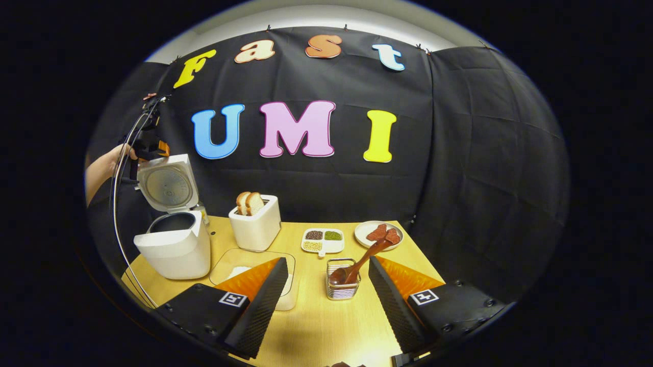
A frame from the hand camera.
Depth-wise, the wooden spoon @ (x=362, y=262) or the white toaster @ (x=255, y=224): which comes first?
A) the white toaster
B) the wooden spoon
B) the wooden spoon
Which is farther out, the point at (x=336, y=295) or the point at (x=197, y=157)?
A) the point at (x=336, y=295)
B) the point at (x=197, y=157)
B) the point at (x=197, y=157)
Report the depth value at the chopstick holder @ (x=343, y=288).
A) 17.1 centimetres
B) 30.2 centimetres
B) 30.2 centimetres
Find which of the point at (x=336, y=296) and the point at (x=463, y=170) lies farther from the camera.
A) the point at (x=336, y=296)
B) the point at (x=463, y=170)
B) the point at (x=463, y=170)
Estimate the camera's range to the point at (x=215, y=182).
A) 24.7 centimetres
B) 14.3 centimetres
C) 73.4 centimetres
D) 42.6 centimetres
C) 73.4 centimetres
